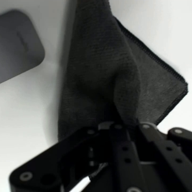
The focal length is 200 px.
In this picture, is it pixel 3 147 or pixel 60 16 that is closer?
pixel 60 16

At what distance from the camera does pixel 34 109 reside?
0.630 feet

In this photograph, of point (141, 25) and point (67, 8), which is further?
point (141, 25)

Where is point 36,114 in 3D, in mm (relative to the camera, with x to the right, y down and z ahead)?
(-60, 19, 195)

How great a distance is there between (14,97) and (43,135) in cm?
5.4

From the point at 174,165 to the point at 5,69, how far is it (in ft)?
0.47

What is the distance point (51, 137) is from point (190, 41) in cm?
19.2

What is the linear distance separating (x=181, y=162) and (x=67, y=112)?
0.322ft

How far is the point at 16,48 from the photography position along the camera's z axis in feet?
0.53

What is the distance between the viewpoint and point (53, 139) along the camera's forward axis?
213 mm

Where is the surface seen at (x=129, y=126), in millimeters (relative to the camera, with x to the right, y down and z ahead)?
(23, 21, 137)

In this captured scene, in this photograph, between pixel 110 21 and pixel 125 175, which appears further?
pixel 110 21

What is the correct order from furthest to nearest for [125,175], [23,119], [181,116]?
[181,116], [23,119], [125,175]

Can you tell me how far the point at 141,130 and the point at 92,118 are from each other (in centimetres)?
4.5

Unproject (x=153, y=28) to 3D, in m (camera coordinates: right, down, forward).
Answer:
(0.059, -0.070, 0.208)

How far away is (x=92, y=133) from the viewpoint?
0.387 ft

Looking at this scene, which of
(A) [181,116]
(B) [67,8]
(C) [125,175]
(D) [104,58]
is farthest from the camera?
(A) [181,116]

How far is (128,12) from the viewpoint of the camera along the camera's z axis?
0.629ft

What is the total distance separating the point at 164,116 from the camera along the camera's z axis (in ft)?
0.84

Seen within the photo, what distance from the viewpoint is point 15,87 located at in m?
0.18

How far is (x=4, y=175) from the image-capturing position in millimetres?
207

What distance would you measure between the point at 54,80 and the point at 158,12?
0.13 meters

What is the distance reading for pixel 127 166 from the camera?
0.08m
